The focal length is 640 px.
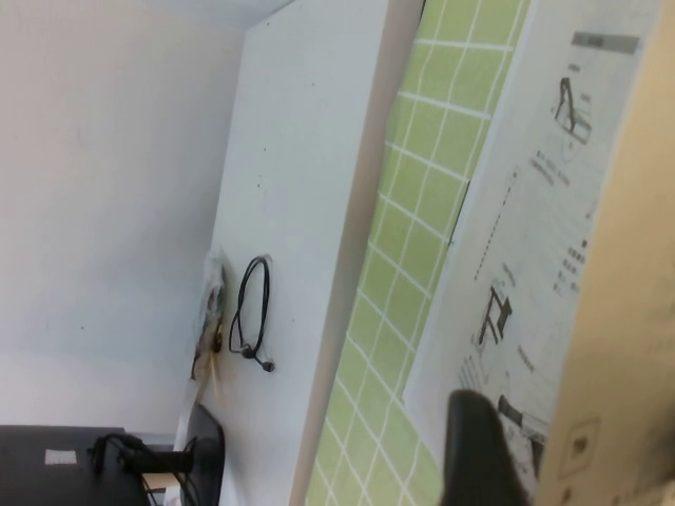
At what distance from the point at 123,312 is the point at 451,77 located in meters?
0.839

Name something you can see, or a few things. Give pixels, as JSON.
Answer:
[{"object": "page", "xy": [622, 316]}, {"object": "black cord", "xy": [250, 316]}]

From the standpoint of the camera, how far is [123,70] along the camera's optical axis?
0.990 m

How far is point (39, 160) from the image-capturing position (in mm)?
992

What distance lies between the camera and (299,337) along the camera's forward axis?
25.43 inches

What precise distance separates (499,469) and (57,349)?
44.66 inches

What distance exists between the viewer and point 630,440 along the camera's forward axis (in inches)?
9.23

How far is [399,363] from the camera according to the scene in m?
0.459

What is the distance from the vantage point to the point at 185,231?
1.110 m

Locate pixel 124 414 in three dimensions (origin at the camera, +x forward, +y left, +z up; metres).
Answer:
(1.189, 0.388, -0.274)

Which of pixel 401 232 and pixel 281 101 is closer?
pixel 401 232

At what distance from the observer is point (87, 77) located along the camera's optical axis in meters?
0.976

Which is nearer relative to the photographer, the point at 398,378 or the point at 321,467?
the point at 398,378

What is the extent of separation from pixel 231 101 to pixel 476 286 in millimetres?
789

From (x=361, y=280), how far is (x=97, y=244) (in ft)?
2.211

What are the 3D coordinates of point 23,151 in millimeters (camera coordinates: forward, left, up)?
(979, 472, 176)

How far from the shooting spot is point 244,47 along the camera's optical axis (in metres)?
1.023

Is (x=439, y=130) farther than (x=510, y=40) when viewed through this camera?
Yes
